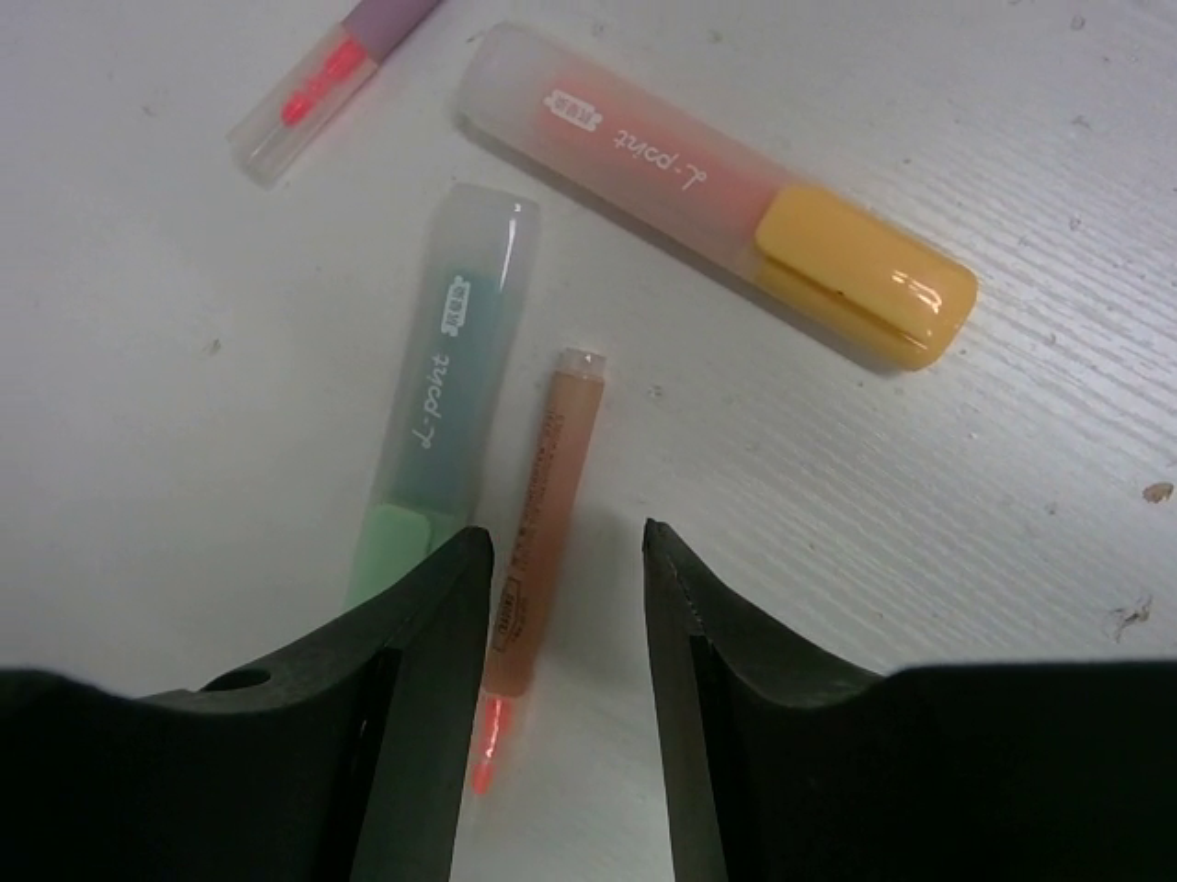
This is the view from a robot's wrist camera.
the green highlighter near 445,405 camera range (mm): 165
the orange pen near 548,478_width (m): 0.012
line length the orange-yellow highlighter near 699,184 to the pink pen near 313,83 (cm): 9.8
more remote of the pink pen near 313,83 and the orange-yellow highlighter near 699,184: pink pen
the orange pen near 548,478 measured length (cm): 10.8
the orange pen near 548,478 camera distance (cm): 16.8
